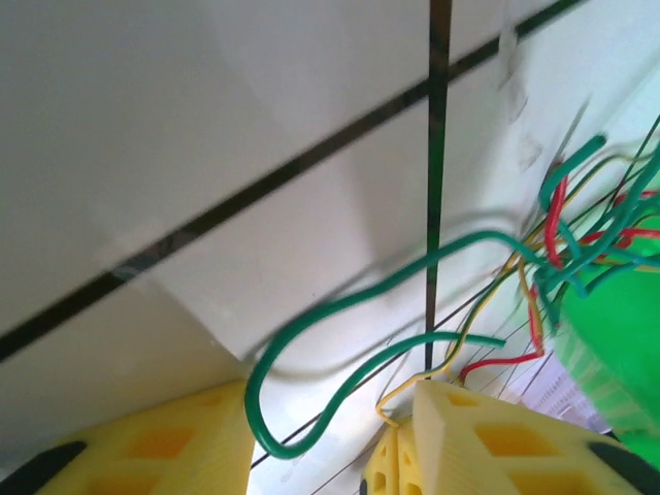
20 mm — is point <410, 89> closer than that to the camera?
No.

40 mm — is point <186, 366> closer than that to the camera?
No.

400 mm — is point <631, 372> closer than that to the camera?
Yes.

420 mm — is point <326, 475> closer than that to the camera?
Yes.

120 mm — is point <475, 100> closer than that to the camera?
Yes.

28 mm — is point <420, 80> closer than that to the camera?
No.

